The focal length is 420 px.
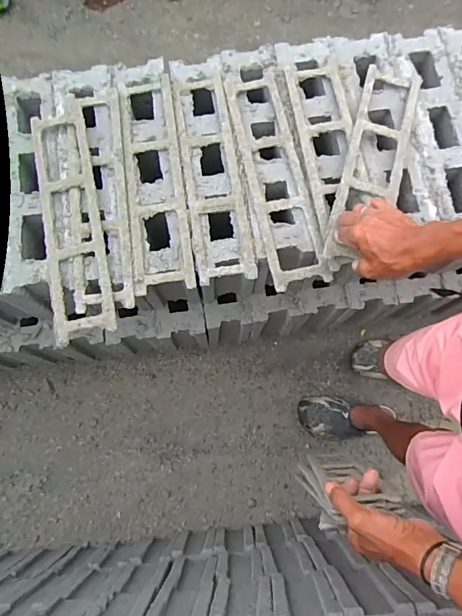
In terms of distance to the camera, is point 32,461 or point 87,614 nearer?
point 87,614

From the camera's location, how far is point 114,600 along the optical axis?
73.3cm

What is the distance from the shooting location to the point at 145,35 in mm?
1599

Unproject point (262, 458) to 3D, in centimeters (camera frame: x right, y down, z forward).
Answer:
(9.1, 43.9, 122.0)

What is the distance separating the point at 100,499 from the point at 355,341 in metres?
0.89

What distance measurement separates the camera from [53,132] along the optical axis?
0.69 m

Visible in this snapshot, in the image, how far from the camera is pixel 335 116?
0.70 m

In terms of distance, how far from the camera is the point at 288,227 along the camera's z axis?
64.7cm

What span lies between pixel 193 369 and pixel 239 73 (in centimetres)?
82.3

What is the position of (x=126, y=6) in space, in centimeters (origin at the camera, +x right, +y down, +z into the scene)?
(-40.4, -117.0, 161.6)

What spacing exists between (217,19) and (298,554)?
1785 millimetres

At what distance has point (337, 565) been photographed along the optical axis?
789 mm

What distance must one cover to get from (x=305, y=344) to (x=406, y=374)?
618mm

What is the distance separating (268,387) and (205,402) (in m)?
0.19

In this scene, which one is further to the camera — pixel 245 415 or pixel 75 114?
pixel 245 415

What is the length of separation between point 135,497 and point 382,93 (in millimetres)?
1163

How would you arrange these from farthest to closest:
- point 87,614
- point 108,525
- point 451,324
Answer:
point 108,525
point 87,614
point 451,324

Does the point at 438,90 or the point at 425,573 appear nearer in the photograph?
the point at 425,573

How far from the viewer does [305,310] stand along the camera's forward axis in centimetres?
82.8

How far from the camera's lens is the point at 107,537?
1171mm

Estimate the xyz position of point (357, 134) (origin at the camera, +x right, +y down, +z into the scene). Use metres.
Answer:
(0.204, -0.279, 0.671)

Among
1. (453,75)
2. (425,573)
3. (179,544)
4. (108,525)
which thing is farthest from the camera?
(108,525)

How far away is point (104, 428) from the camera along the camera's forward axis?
1.25 metres
